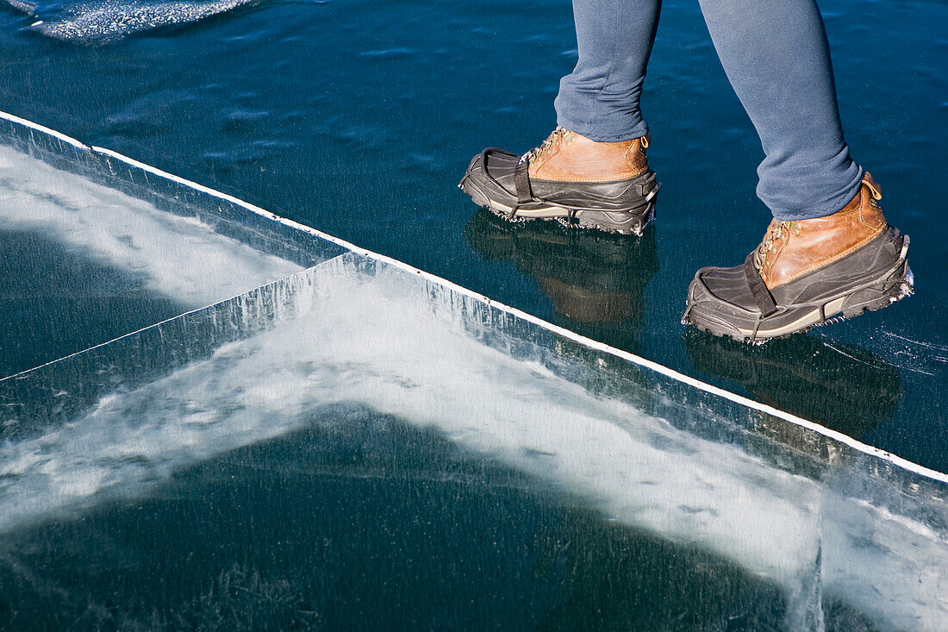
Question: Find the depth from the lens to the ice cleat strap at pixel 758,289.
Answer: 1.51m.

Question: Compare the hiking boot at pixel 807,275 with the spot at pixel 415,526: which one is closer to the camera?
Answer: The spot at pixel 415,526.

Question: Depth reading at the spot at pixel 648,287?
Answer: 1.64m.

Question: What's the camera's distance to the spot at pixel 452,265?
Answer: 1.69m.

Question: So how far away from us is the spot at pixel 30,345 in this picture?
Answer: 1.51m.

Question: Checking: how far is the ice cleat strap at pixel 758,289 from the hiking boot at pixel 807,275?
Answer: 0.06m.

